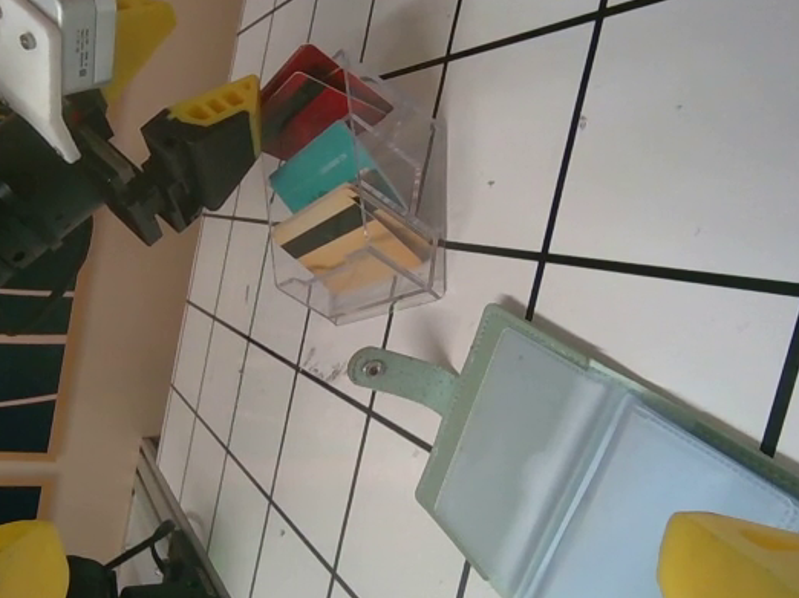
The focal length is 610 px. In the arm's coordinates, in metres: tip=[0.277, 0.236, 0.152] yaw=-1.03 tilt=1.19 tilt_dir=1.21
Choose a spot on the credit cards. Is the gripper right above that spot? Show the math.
Credit cards: pixel (325, 169)
Where the gripper would land: (794, 541)
Gap right in the image ≈ -0.149 m
Gap up in the image ≈ 0.186 m
Image right, in the arm's axes = (cos(yaw), sin(yaw)) = (cos(-1.03), sin(-1.03)) = (0.515, -0.857)
Image up, in the arm's axes = (-sin(yaw), cos(yaw)) = (0.857, 0.515)
Move = gap right * image right + gap up * image up = -0.149 * (0.515, -0.857) + 0.186 * (0.857, 0.515) = (0.083, 0.223) m
New position = tip + move = (0.277, 0.236) + (0.083, 0.223) = (0.360, 0.459) m
Length of the move = sqrt(0.083^2 + 0.223^2) = 0.238 m
Lined up (within 0.02 m)? 0.238 >= 0.02, so no
